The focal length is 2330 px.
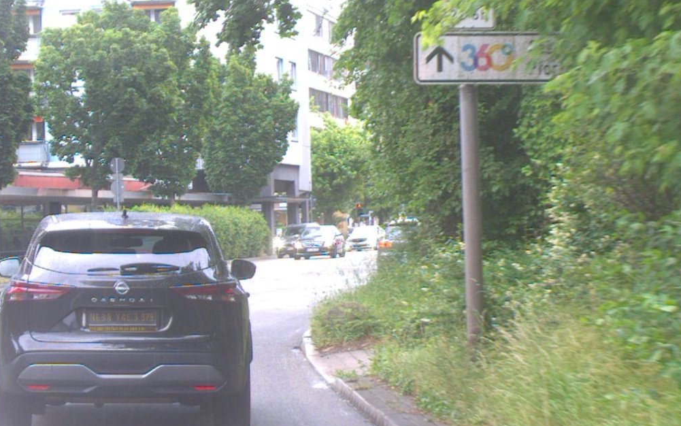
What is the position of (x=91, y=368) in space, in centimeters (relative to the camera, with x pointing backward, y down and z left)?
(-1540, 102, 165)

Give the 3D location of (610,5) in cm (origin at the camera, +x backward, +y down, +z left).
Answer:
(-1470, -129, -169)

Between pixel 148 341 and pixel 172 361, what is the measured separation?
204mm

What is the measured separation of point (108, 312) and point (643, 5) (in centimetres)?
402

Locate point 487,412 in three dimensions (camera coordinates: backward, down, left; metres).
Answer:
(-15.78, 1.34, -0.99)

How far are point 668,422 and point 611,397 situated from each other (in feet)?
6.65

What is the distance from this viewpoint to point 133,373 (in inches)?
603

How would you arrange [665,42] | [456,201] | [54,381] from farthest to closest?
[456,201]
[54,381]
[665,42]

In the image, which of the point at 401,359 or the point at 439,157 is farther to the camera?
the point at 439,157

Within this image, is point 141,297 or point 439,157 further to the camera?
point 439,157

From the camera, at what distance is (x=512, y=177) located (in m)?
27.6

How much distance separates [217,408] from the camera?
15451 millimetres

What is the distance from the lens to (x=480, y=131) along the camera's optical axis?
27.8m

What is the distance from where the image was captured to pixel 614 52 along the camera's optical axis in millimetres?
14901

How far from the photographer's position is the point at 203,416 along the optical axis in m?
15.5

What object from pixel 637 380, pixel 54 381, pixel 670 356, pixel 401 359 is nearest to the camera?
pixel 670 356

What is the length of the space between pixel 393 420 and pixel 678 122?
16.8 ft

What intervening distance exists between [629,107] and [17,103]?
5555cm

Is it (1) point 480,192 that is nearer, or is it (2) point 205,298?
(2) point 205,298

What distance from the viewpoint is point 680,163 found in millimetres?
14129

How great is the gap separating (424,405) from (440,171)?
9281 mm

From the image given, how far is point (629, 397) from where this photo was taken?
13.7 m

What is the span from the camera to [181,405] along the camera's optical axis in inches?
604
